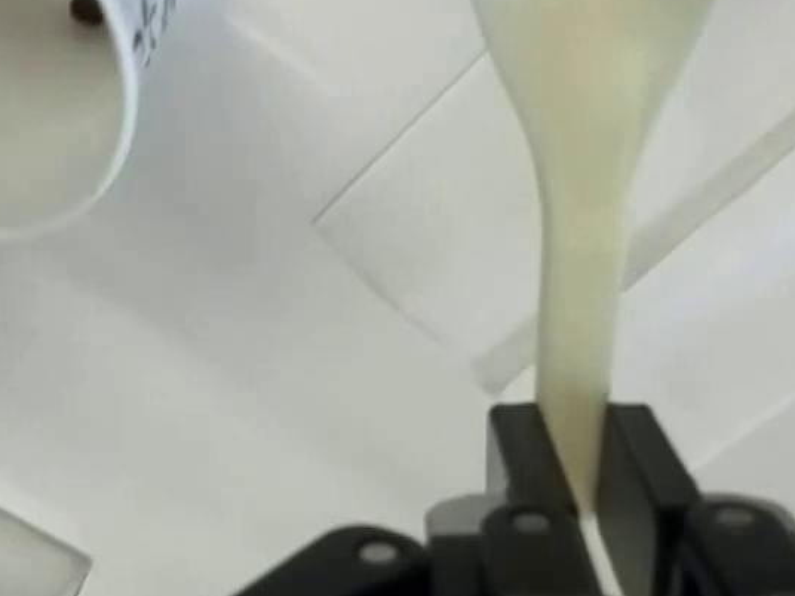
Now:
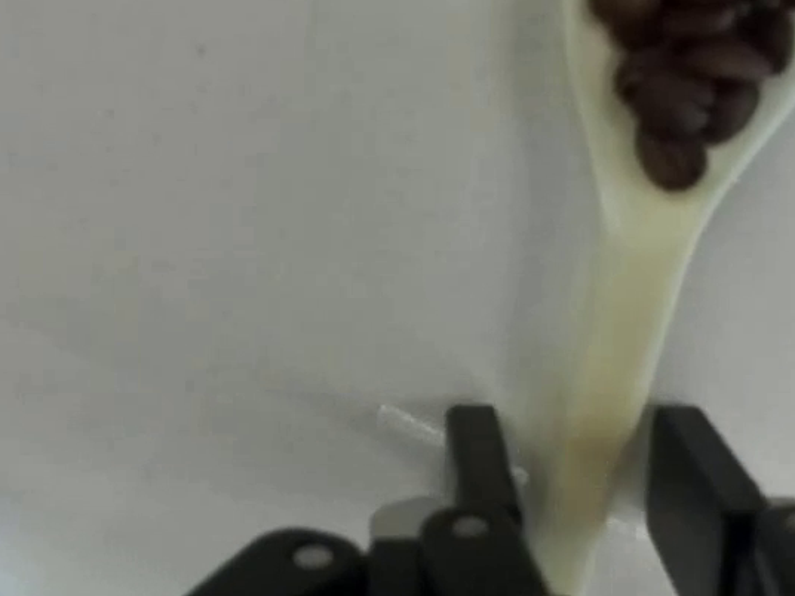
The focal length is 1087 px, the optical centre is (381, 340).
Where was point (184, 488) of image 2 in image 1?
out of view
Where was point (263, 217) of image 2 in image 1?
out of view
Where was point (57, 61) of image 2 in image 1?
out of view
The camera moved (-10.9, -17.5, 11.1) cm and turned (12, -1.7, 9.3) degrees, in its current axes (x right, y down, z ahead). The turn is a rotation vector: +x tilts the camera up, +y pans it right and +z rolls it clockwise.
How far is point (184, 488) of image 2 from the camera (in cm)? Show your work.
Match in image 1: out of view, so can't triangulate
Depth by eye ≈ 18.2 cm
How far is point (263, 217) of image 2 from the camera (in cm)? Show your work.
Match in image 1: out of view, so can't triangulate
Depth by eye ≈ 16.0 cm
